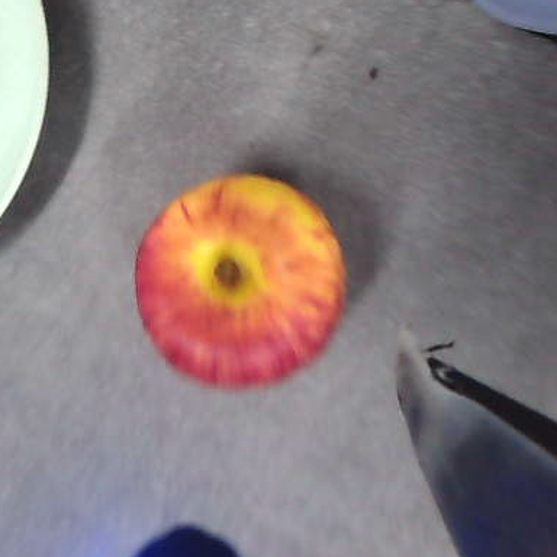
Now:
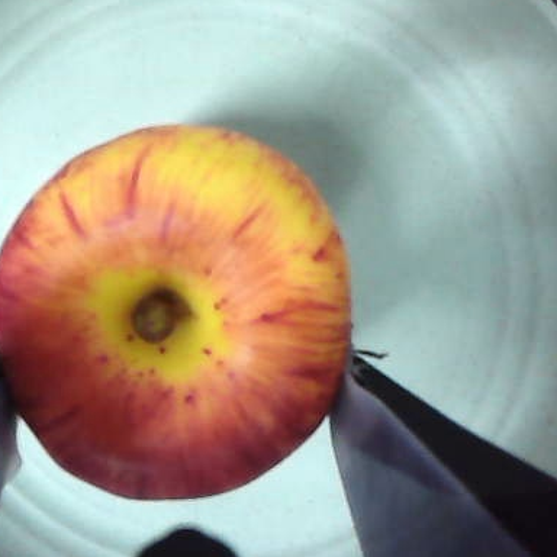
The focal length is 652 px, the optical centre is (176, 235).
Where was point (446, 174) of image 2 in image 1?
out of view
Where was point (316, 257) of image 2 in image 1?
moved
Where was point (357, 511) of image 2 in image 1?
on the gripper
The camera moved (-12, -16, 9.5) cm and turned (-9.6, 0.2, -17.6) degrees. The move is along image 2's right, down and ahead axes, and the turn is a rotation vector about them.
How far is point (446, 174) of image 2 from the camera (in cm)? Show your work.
In image 1: out of view, so can't triangulate
Depth ≈ 15.9 cm
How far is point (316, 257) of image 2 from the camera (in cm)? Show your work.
In image 1: it moved, so can't triangulate
Depth ≈ 10.3 cm
